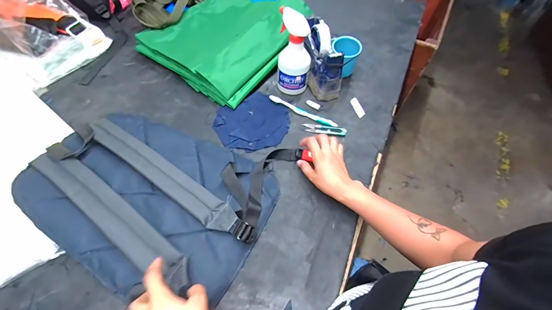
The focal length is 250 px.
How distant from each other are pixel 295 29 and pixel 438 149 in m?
1.47

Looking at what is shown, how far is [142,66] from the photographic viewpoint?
0.70m

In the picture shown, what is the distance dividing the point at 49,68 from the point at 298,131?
646mm

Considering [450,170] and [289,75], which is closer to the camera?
[289,75]

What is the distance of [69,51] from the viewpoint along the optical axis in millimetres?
664

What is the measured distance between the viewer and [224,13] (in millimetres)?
779

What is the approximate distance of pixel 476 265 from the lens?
20.9cm

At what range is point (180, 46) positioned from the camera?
69.0cm

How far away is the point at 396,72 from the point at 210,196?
1.970 ft

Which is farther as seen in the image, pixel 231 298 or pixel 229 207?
pixel 229 207

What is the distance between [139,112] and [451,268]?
2.124 feet

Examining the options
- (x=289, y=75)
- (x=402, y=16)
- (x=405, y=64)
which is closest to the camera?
(x=289, y=75)

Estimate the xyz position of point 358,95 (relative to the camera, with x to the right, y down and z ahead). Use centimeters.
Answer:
(21.8, -15.7, 65.8)

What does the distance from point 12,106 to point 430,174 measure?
70.04 inches

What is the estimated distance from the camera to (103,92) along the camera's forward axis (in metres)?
0.63

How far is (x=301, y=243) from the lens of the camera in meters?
0.45

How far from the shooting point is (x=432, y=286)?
221 mm

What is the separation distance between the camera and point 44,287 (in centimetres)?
40.3

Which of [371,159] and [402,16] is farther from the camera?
[402,16]

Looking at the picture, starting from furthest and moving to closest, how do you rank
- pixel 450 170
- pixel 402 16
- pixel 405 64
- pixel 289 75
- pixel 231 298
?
pixel 450 170 > pixel 402 16 > pixel 405 64 > pixel 289 75 > pixel 231 298

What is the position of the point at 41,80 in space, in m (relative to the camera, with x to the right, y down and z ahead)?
(-0.590, -0.188, 0.627)

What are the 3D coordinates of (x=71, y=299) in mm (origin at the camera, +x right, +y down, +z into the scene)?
(-323, 228, 394)

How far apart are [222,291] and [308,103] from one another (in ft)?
1.49
